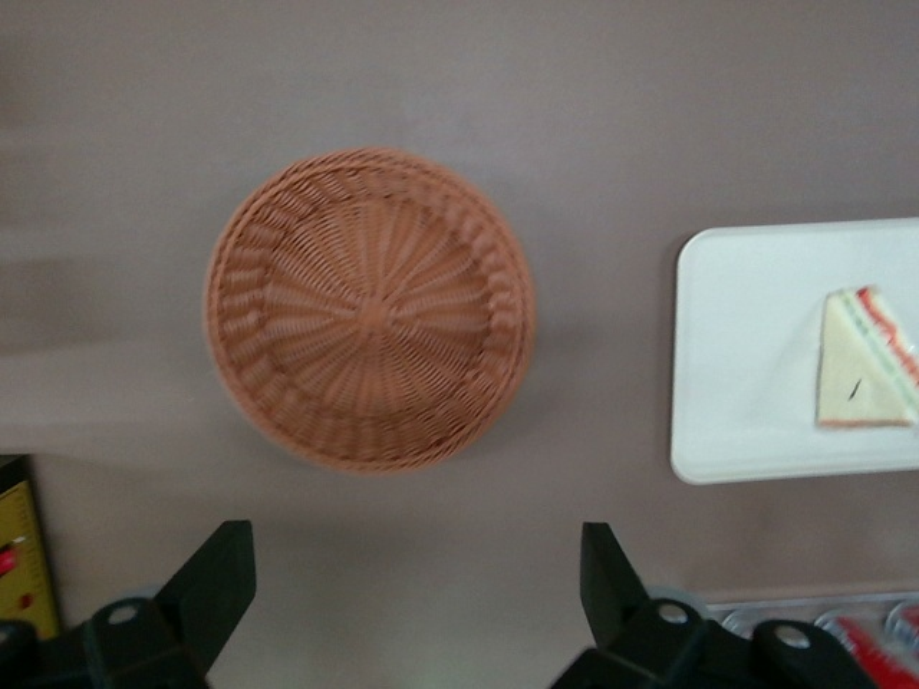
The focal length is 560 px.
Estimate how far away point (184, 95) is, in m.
0.500
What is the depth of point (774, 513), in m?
0.617
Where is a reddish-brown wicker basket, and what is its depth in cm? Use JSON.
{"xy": [369, 307], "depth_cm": 53.6}
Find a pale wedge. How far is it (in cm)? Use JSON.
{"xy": [863, 381], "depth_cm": 58.4}
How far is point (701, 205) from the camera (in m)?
0.539
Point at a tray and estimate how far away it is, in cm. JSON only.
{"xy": [740, 359], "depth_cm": 57.4}
